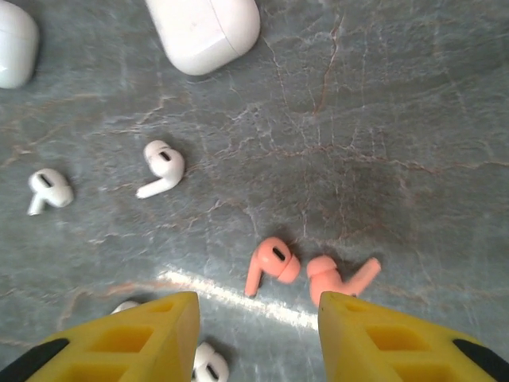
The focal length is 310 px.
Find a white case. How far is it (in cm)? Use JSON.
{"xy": [205, 30], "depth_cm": 12.7}
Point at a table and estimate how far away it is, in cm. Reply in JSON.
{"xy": [413, 119], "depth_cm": 12.5}
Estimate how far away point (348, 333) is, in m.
0.066
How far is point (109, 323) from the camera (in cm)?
7.0
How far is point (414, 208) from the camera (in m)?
0.128
